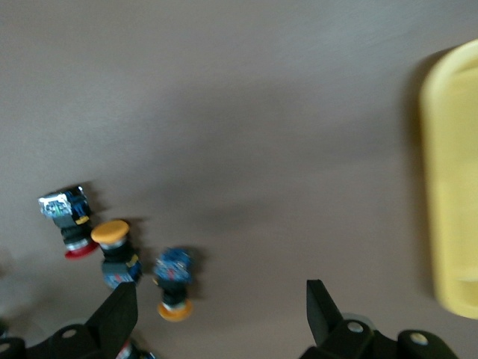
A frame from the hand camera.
Aligning the claw with the yellow tray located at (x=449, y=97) in the tool frame takes 19.0 centimeters to the right and 12.0 centimeters up.
The forward offset of the yellow tray from the gripper's fingertips along the gripper's axis is 9.4 centimeters.
